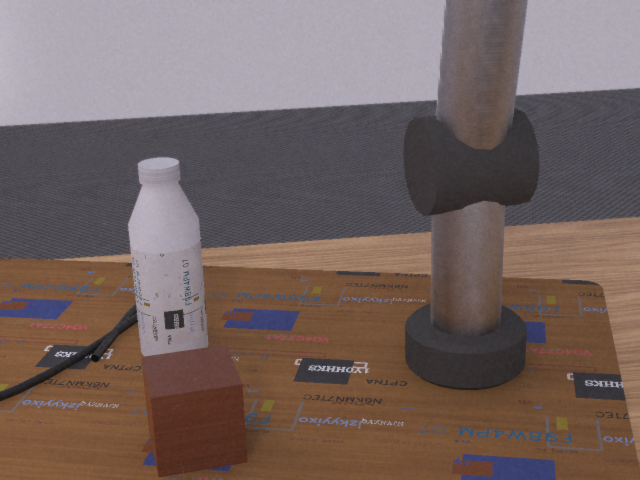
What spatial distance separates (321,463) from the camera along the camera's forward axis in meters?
0.654

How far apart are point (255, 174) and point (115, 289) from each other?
10.957ft

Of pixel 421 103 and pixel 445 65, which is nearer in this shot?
pixel 445 65

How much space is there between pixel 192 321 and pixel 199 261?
0.046 metres

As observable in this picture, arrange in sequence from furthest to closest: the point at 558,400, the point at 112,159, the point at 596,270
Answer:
the point at 112,159 → the point at 596,270 → the point at 558,400

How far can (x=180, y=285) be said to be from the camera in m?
0.769

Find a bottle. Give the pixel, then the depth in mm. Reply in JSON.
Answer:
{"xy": [167, 262], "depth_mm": 760}

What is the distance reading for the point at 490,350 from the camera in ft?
2.371

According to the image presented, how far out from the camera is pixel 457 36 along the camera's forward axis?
0.652 m

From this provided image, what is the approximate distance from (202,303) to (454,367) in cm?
20.0

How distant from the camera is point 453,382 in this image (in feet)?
2.400

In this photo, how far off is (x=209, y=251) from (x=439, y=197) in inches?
14.68

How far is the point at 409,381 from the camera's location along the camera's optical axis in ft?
2.461

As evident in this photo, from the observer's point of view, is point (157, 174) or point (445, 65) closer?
point (445, 65)

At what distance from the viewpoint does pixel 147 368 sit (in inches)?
26.01

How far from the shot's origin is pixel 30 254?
3478 mm

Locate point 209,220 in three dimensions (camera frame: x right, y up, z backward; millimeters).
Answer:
(-399, 70, -3741)

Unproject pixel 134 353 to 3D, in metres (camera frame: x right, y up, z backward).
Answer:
(-0.144, -0.088, -0.805)
